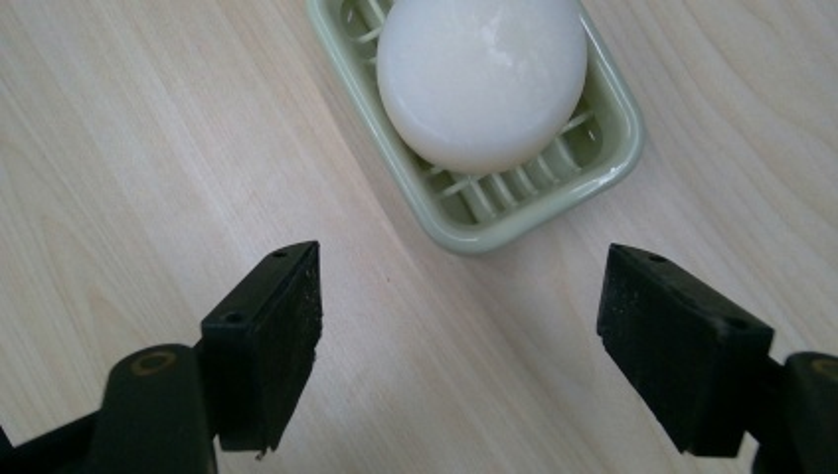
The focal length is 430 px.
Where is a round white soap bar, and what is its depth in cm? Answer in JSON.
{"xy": [485, 58], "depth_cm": 12.5}
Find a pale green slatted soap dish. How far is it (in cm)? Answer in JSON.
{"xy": [475, 212], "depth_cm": 17.4}
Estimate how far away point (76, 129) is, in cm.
19.2
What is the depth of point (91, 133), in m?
0.191
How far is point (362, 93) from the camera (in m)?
0.151
